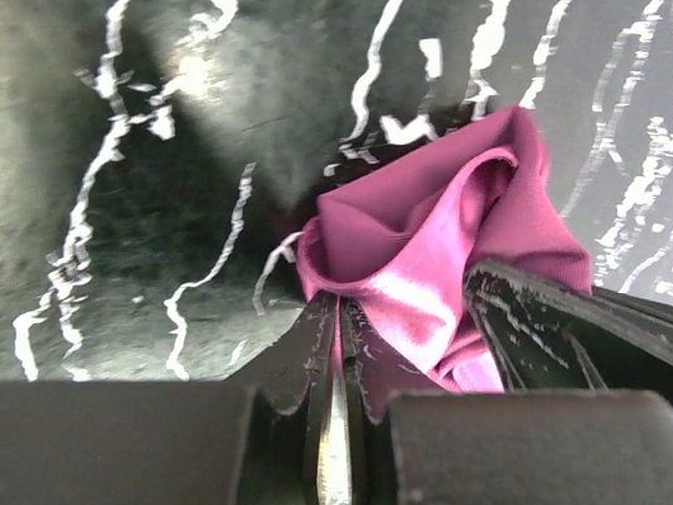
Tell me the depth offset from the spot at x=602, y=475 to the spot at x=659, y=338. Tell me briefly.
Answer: By about 76 mm.
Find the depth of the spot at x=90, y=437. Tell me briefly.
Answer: It's 32 mm away.
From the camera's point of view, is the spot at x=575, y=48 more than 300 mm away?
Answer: Nope.
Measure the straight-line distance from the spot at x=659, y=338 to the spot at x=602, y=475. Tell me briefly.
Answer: Straight line: 94 mm.
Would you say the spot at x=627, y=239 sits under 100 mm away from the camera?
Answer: Nope.
